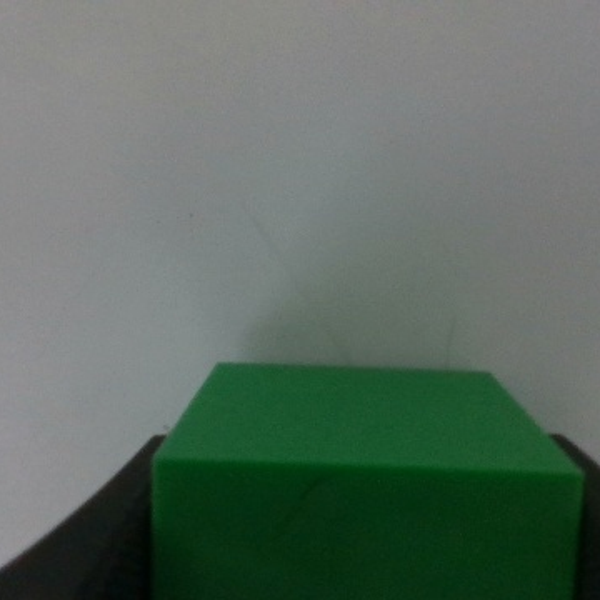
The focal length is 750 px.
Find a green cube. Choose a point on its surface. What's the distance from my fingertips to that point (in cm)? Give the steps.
Where the fingertips would meet: pixel (352, 499), depth: about 11.9 cm
Green cube: pixel (360, 484), depth: about 9.4 cm
Forward = object depth - fingertip depth = 9.4 - 11.9 = -2.5 cm
Right of the fingertips: about 0.0 cm
Down from the fingertips: about -0.8 cm
Distance = sqrt(forward^2 + right^2 + down^2) = sqrt((-2.5)^2 + 0.0^2 + (-0.8)^2) = 2.6 cm
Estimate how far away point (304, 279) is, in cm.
14.3
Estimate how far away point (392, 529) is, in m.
0.095
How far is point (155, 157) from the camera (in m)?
0.140
